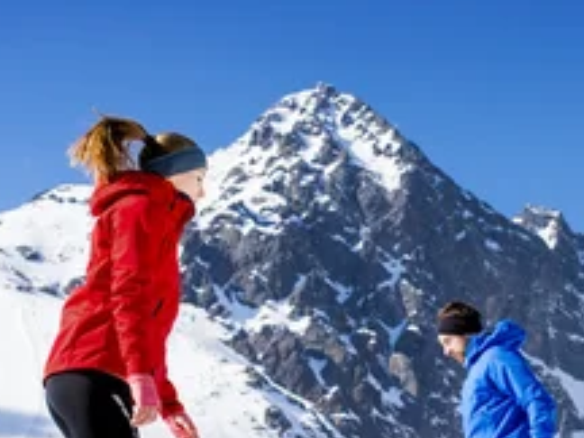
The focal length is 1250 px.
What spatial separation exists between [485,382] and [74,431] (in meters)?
3.71

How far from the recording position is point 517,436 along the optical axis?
10294 mm

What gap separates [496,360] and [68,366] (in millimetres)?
3858

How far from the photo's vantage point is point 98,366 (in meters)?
8.35

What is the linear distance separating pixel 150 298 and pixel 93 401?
75 cm

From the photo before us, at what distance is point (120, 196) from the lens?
8546mm

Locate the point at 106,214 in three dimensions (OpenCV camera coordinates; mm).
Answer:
(-1198, -17, 8554)

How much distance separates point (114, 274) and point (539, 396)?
3.79m

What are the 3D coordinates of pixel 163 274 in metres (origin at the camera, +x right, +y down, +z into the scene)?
(-0.82, 0.37, 8.39)

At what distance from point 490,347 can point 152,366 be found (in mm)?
3639

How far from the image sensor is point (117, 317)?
8.15 metres

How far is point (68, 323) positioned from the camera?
862 centimetres

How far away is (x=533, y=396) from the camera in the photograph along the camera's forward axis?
10.2 meters

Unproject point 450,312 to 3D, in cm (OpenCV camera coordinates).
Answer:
(141, 84, 1111)

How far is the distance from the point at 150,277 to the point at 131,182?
2.30 feet

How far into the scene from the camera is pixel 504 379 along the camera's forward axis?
10440 millimetres

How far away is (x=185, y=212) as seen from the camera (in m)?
8.80

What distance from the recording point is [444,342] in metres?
11.0
